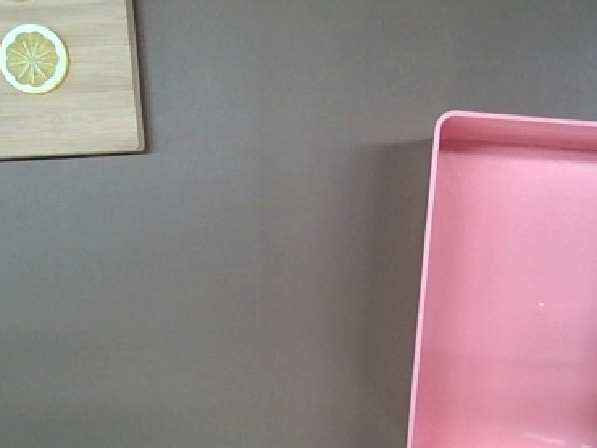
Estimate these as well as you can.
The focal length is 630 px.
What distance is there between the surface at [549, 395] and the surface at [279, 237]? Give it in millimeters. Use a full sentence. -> The direct distance between the surface at [549, 395] and the surface at [279, 237] works out to 300 millimeters.
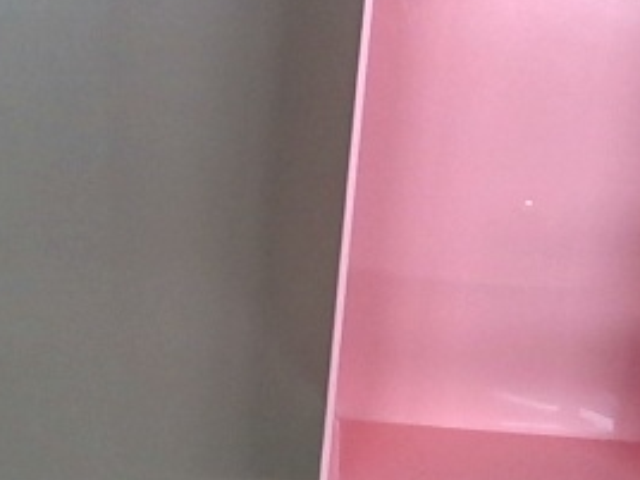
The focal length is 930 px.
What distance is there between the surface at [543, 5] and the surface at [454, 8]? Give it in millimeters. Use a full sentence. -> The direct distance between the surface at [543, 5] and the surface at [454, 8] works out to 54 millimeters.
